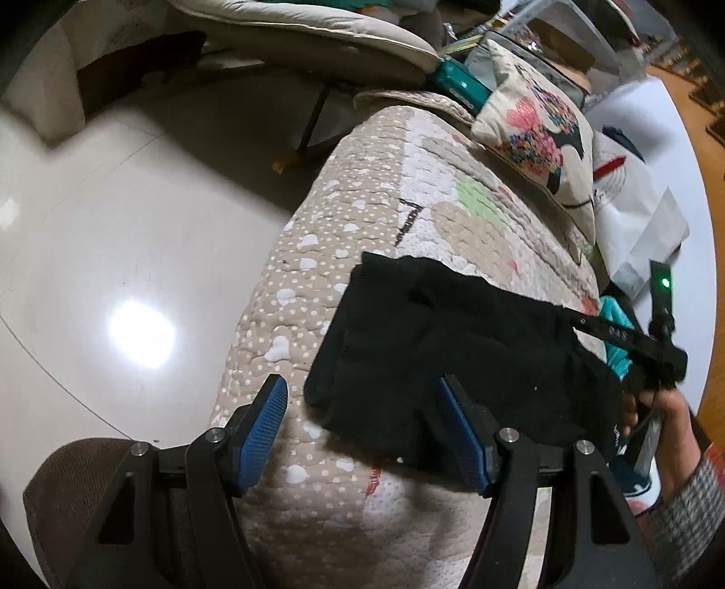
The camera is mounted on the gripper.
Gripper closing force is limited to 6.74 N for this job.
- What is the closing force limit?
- The closing force limit is 6.74 N.
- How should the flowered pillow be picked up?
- Grip it gently by an edge or corner.
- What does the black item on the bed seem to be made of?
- Soft fabric
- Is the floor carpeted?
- No, the floor looks smooth and shiny.
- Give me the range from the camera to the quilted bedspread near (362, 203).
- 24.2 centimetres.
